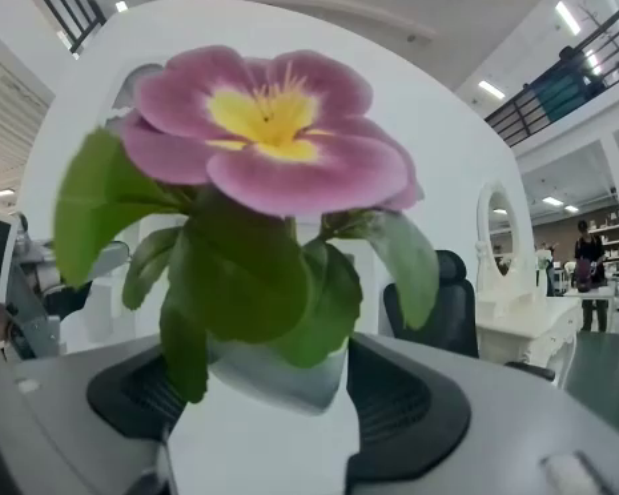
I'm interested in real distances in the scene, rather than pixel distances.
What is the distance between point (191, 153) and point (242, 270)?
0.116 feet

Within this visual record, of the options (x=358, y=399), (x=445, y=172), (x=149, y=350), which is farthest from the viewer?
(x=445, y=172)

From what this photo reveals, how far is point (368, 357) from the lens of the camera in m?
0.074

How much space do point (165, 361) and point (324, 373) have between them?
0.061 m

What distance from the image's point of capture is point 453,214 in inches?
41.20

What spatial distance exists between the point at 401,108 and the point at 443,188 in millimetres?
544

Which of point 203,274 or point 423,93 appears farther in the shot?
point 423,93

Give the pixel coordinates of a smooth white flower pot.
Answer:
[264,458]

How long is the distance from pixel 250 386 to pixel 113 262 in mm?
207

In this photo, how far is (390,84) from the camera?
3.546 ft

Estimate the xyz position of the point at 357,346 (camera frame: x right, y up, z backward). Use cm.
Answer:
(2.1, -4.1, -8.0)

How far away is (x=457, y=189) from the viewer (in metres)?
1.082

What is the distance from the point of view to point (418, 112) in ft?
3.599

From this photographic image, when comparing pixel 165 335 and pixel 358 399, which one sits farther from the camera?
pixel 358 399

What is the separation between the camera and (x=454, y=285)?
882 millimetres

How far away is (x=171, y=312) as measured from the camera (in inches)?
2.21

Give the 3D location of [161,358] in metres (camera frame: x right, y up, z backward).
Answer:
(-0.051, -0.041, -0.055)

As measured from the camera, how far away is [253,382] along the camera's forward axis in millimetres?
71
